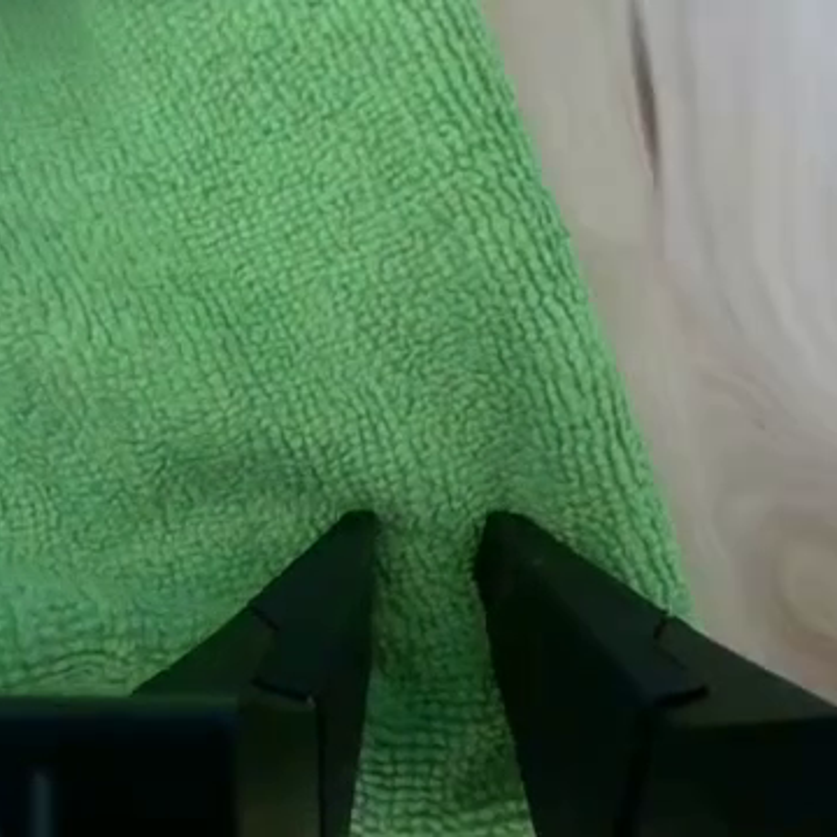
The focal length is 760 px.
Operator: A crop window starts centred on the image; to move it farther from the cloth located at <194, 303>, should it slide left or right?
[1] right
[2] left
Robot: [1] right
Operator: If an object at the centre and the cloth located at <194, 303> were listed from left to right, would the cloth located at <194, 303> be listed after or before the centre object?
[1] after
[2] before
Robot: [2] before
